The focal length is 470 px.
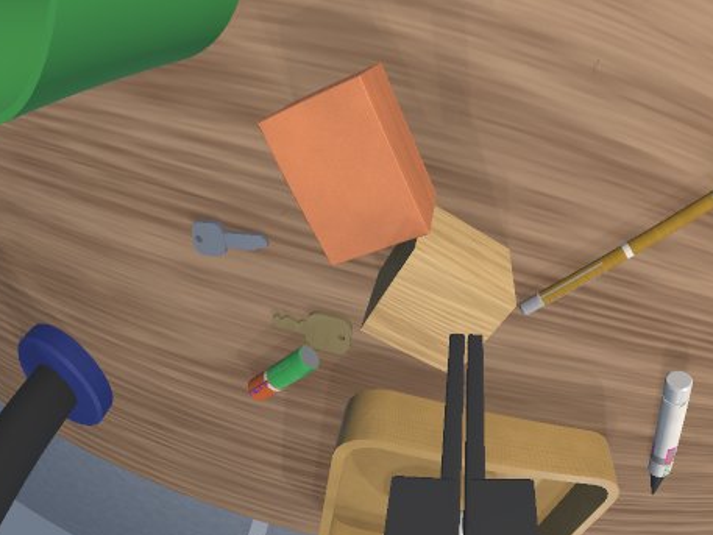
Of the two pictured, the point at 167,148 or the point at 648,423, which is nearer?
the point at 167,148

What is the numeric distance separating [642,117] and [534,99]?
46 millimetres

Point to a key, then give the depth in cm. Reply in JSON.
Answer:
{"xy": [320, 329], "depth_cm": 24.4}

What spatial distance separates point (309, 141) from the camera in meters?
0.156

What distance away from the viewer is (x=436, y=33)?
0.161 metres

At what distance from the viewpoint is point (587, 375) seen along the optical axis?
0.749 feet

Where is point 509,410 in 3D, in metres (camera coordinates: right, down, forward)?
(0.085, 0.084, 0.253)

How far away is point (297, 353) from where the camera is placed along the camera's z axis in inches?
9.73

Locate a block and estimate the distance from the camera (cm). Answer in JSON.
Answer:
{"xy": [440, 290], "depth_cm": 16.8}

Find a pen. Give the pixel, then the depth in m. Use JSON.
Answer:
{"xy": [624, 251], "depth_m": 0.181}

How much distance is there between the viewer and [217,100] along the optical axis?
19.5 cm

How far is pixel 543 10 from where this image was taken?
14.6cm

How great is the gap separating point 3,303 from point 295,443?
0.266 m

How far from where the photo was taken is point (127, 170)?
224 millimetres

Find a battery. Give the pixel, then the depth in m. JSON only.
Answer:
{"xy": [283, 373], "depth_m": 0.252}

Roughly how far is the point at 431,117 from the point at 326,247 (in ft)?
0.214

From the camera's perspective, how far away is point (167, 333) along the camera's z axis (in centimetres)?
27.8

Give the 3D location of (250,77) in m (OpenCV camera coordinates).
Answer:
(-0.048, -0.078, 0.186)

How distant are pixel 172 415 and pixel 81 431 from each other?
151 mm
